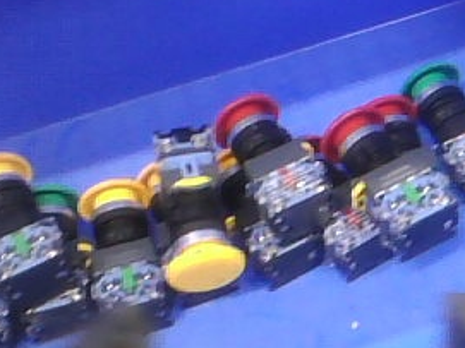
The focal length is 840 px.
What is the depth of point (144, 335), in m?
0.11
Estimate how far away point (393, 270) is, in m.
0.44
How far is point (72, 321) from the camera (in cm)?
42.0
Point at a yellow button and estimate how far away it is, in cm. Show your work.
Location: (210, 264)
Endpoints: (167, 266), (244, 266)
Size in pixels = 244 - 167 = 77 px
Physical size ~ 3.6 cm
Depth = focal length * physical size / size in pixels = 840 * 3.6 / 77 = 39.3 cm
